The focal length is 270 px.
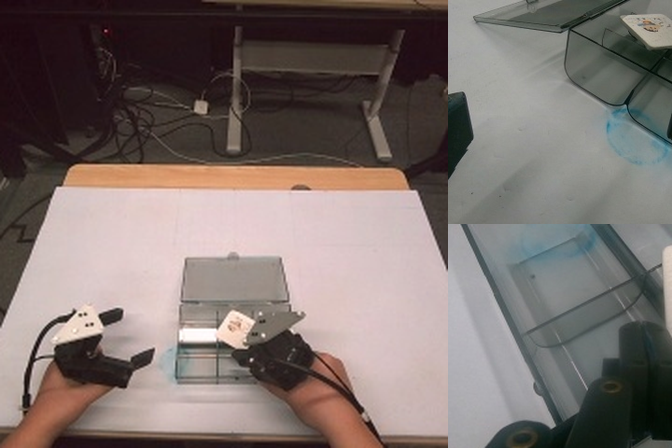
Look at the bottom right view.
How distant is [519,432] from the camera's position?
0.213ft

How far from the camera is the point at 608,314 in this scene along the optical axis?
5.45 inches

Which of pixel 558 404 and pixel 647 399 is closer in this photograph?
pixel 647 399

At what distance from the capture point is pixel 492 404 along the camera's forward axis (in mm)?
134

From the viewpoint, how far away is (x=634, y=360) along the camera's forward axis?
79 millimetres

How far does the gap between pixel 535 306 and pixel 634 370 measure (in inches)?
3.36

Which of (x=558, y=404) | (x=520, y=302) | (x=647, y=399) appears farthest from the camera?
(x=520, y=302)

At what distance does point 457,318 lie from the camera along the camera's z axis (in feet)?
0.520

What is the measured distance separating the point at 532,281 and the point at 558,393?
0.065 m

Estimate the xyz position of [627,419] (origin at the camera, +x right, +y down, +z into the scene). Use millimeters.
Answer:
(15, 19, 60)

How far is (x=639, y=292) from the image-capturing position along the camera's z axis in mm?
138

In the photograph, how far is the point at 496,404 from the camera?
0.134 m

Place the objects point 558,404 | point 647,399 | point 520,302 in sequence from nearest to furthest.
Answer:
point 647,399, point 558,404, point 520,302

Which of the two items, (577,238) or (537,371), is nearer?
(537,371)

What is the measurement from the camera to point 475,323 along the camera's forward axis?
0.508ft

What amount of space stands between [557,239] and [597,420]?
13.2 centimetres

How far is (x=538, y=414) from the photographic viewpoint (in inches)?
5.01

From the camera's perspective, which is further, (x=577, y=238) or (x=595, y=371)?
(x=577, y=238)

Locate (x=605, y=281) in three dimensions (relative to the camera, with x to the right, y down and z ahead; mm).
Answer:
(25, -30, 148)

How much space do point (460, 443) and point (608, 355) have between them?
7.6 cm

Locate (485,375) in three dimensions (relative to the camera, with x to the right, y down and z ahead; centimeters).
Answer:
(-3.5, 1.9, 14.1)

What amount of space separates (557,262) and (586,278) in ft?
0.068
